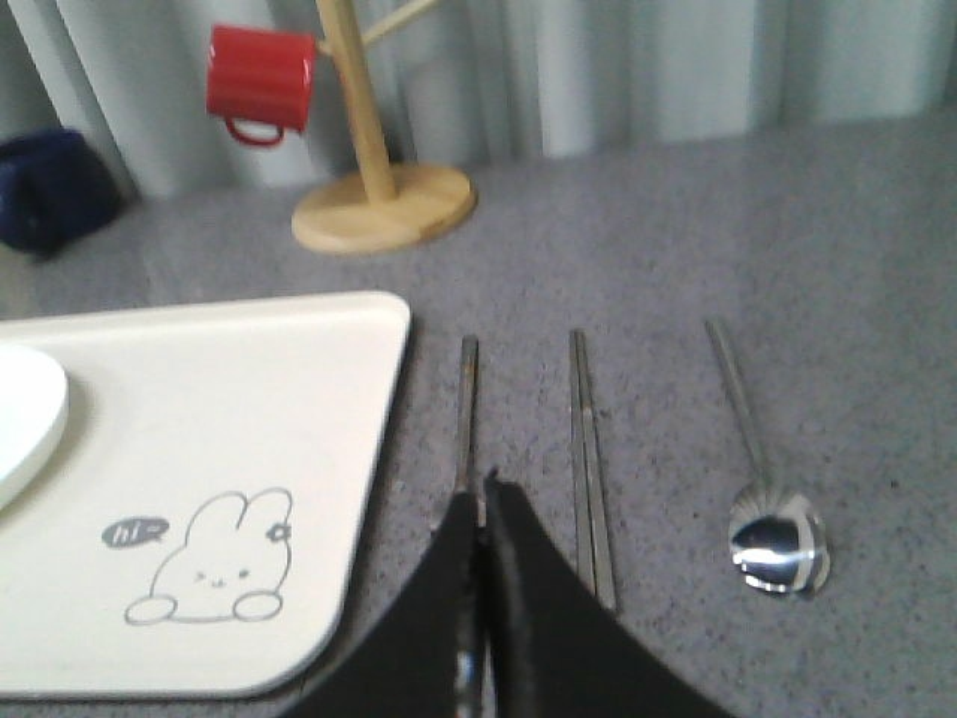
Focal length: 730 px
<question>Hit the white plate at (x=32, y=374) sideways toward the nearest side edge of the frame. Which way is that, left or right?</question>
<answer>Left</answer>
<question>Judged from the camera's view, is the sentence 'the spoon at (x=775, y=531) is not on the gripper's right' true or false?</question>
<answer>False</answer>
